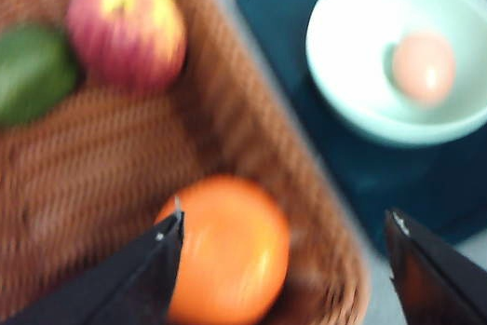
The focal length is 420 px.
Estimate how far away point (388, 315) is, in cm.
26.9
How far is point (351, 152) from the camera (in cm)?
31.6
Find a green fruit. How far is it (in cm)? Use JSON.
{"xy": [22, 73], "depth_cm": 25.6}
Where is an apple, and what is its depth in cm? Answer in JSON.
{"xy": [128, 29], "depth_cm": 25.3}
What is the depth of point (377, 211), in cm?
29.6
